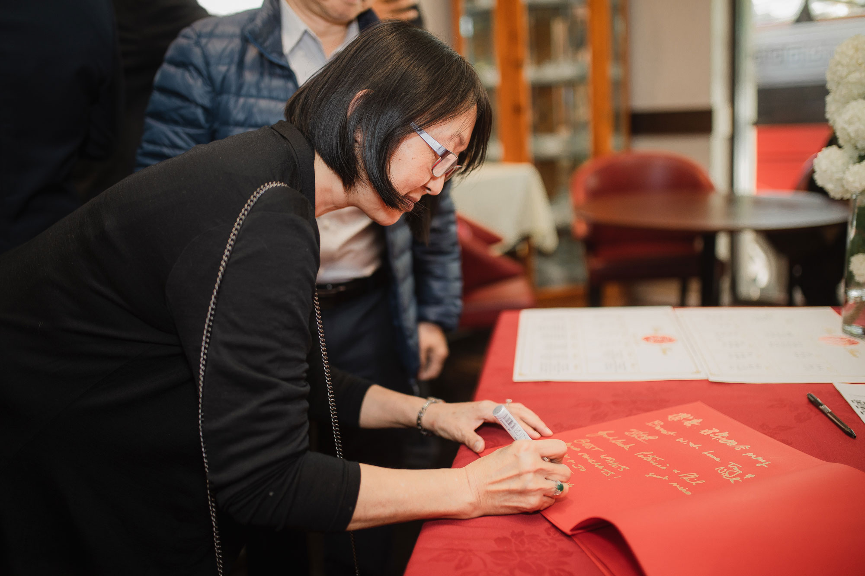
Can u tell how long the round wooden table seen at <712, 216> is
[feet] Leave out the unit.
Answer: 3
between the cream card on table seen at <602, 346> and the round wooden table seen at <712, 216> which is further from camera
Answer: round wooden table
